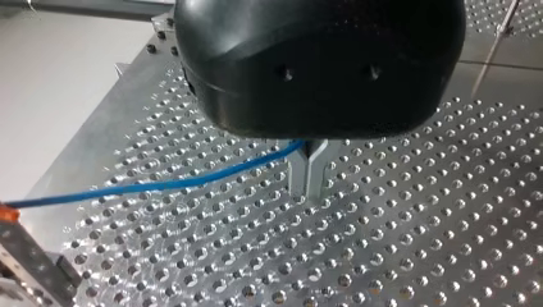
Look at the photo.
### nearer the camera? the surface at <4, 45> or the surface at <474, 189>
surface at <474, 189>

### If you stretched a string from the table located at <415, 243> straight to the surface at <470, 214>, how long would it be in cm? A rough figure will do. Leave out the unit.
5

### Looking at this photo, what's the depth of the surface at <37, 164> in cm? A rough figure will do. Leave out the unit.
35

### Which of the two, the surface at <246, 274> or the surface at <392, 177>, is further from the camera?
surface at <392, 177>

